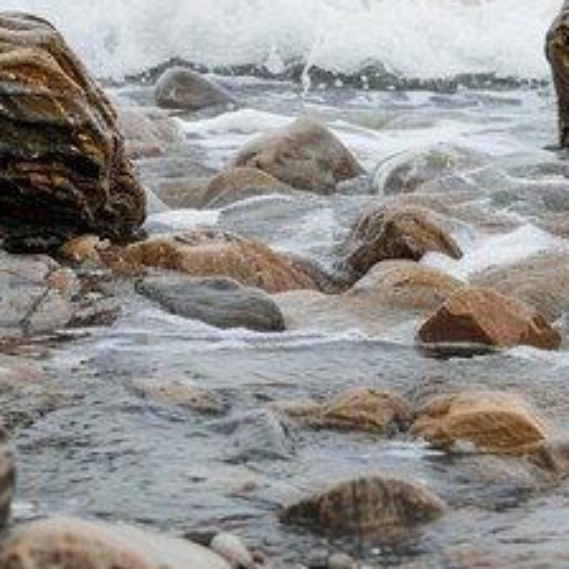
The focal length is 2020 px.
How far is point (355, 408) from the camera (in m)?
5.395
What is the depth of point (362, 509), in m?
4.535
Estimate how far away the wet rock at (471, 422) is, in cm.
520.3
